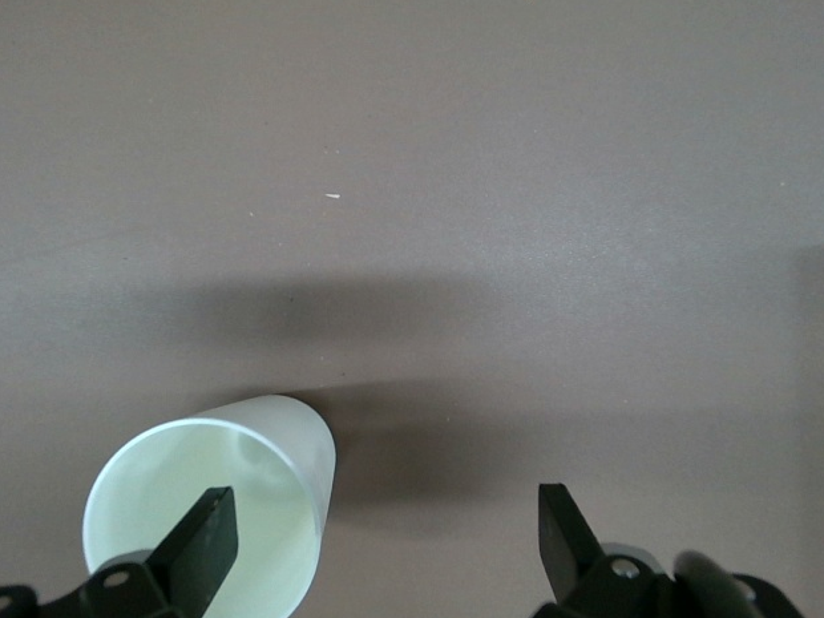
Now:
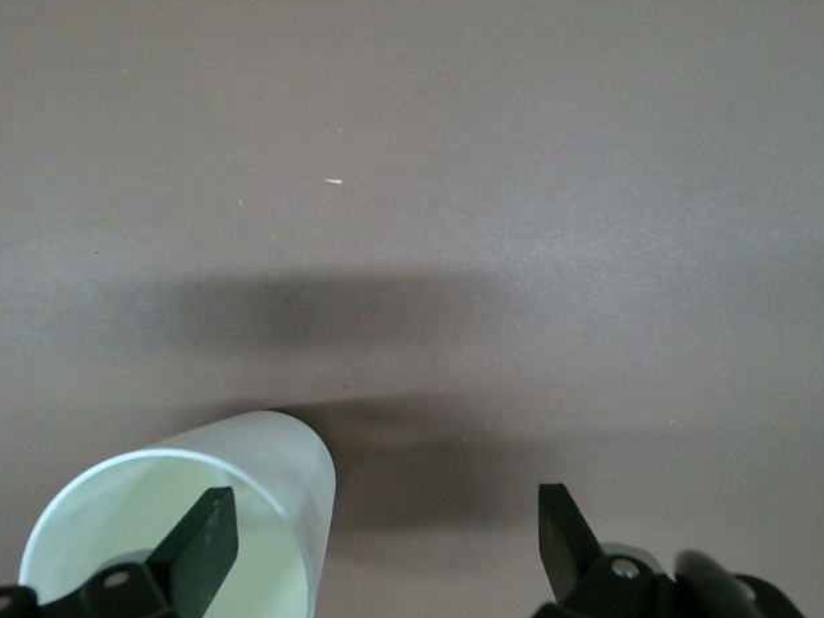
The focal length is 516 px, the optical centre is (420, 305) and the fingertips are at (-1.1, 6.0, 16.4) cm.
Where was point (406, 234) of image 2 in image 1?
[395, 241]
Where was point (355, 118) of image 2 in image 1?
[350, 141]
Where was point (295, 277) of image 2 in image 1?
[299, 279]
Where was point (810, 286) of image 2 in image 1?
[741, 285]
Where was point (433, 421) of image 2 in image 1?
[420, 403]
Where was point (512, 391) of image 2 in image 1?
[488, 376]
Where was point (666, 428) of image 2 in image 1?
[620, 408]
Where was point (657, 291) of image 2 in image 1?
[611, 290]
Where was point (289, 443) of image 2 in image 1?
[296, 419]
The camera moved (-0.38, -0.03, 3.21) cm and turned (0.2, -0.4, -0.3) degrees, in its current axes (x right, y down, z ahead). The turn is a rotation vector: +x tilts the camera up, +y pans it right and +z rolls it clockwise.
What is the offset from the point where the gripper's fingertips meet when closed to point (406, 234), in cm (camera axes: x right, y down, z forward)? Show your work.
Same point in image 1: (395, 241)
Lens distortion: small
With the camera's turn undone = (395, 241) rotated by (-0.2, 0.4, 0.3) degrees = (399, 243)
Disparity in y = 243 - 234 = 9 px, too small to triangulate
Estimated depth ~ 20.4 cm
Right of the camera = (x - centre x) * depth / focal length = (406 - 420) * 20.4 / 516 = -0.6 cm
Down from the camera = (y - centre y) * depth / focal length = (234 - 305) * 20.4 / 516 = -2.8 cm
Offset = (right, down, depth) - fingertips = (-0.6, -2.8, 20.4) - (-1.1, 6.0, 16.4) = (0.5, -8.8, 4.0) cm
Between the fingers? no
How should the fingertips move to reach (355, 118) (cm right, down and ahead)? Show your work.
Same point in image 1: (350, 141)
Lens distortion: small
With the camera's turn undone = (350, 141) rotated by (-0.2, 0.4, 0.3) degrees = (355, 143)
Disparity in y = 143 - 118 = 25 px
Pixels from centre = 143 - 305 = -162 px
Depth = (focal length * move down - pixels from centre * move ahead) / disparity = (516 * (-0.03) - (-162) * 3.21) / 25 = (-15.48 - (-520.02)) / 25 = 504.54 / 25 = 20.2 cm
Right of the camera = (x - centre x) * depth / focal length = (355 - 420) * 20.2 / 516 = -2.5 cm
Down from the camera = (y - centre y) * depth / focal length = (118 - 305) * 20.2 / 516 = -7.3 cm
Offset = (right, down, depth) - fingertips = (-2.5, -7.3, 20.2) - (-1.1, 6.0, 16.4) = (-1.4, -13.3, 3.8) cm
Between the fingers? no
